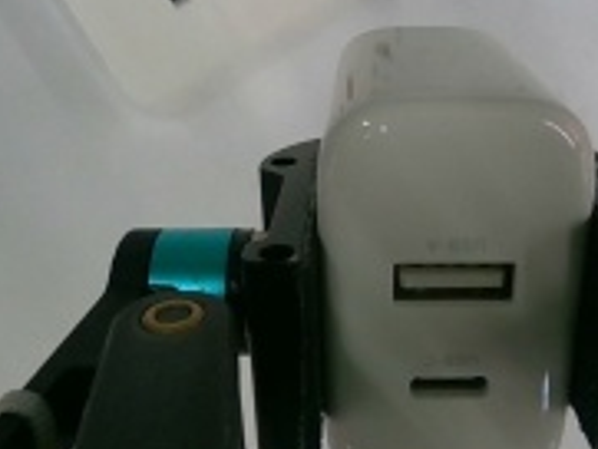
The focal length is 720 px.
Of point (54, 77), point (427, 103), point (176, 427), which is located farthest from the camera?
point (54, 77)

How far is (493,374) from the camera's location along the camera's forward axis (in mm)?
91

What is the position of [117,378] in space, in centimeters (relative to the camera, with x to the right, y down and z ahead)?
(-1.6, 1.4, 6.8)

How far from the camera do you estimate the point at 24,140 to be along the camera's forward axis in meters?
0.25

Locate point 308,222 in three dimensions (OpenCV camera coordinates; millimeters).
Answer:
(1, 0, 92)

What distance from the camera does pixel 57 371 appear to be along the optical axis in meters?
0.08

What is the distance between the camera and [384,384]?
93mm

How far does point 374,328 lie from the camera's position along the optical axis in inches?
3.57

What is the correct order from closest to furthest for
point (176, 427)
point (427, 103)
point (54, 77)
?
point (176, 427) → point (427, 103) → point (54, 77)

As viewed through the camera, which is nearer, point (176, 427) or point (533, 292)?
point (176, 427)

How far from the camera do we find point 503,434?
94mm

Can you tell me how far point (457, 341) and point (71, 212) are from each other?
18.6 cm

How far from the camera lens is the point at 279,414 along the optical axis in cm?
8.9

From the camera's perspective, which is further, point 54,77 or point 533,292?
point 54,77

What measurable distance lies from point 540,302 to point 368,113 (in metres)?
0.03

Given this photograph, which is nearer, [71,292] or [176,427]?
[176,427]

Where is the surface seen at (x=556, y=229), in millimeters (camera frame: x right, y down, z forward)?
(31, 1, 85)

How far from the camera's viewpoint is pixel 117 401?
0.07 meters

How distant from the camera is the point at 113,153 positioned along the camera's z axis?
0.812ft

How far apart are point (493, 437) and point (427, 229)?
0.03m

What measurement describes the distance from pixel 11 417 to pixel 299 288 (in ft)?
0.10

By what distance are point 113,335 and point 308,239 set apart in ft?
0.09
